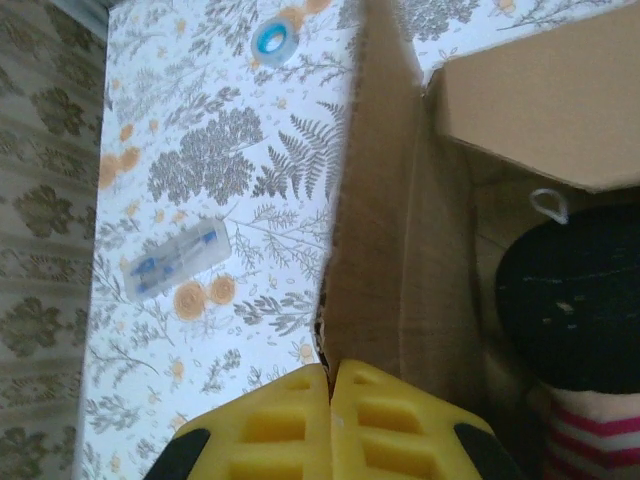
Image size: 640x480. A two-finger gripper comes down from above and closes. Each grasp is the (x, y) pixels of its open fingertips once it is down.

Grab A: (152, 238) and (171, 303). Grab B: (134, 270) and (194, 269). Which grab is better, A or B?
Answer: A

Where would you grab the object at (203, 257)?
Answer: [[168, 234], [181, 289]]

